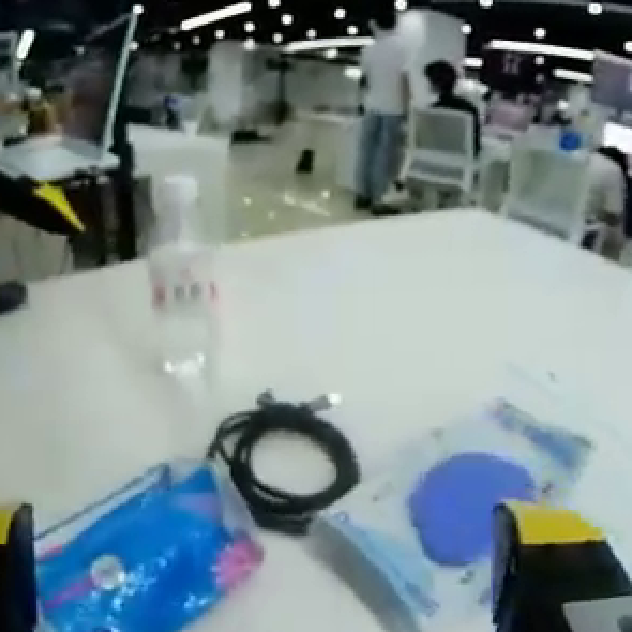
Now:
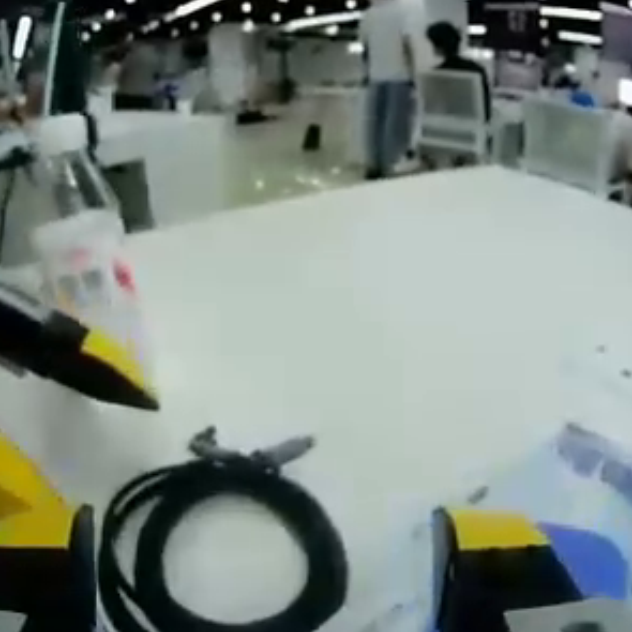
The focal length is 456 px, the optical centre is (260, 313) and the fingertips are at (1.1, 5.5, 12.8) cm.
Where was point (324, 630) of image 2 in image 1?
[349, 495]
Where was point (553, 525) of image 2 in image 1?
[486, 455]
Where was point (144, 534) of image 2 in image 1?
[238, 448]
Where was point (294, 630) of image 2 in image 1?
[332, 497]
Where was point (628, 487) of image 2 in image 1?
[539, 440]
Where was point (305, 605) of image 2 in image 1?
[336, 486]
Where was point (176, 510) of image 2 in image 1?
[255, 436]
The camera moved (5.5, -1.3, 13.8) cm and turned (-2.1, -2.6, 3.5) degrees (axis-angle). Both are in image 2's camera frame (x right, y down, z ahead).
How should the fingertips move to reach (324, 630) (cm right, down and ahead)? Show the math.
Match in image 1: (349, 495)
Lens distortion: too large to triangulate
Estimated depth ≈ 13.6 cm
Right of the camera ≈ 2.4 cm
Down from the camera ≈ 11.6 cm
Offset = (right, down, depth) - fingertips = (2.4, 11.6, 13.6) - (1.1, 5.5, 12.8) = (1.3, 6.1, 0.8) cm
If I closed now, would that point be between the fingertips? no
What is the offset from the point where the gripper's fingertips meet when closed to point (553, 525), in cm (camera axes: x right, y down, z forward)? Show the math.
Match in image 1: (486, 455)
Lens distortion: too large to triangulate
Estimated depth ≈ 15.9 cm
Right of the camera ≈ 13.4 cm
Down from the camera ≈ 9.7 cm
Offset = (right, down, depth) - fingertips = (13.4, 9.7, 15.9) - (1.1, 5.5, 12.8) = (12.3, 4.2, 3.1) cm
If I closed now, would that point be between the fingertips? no
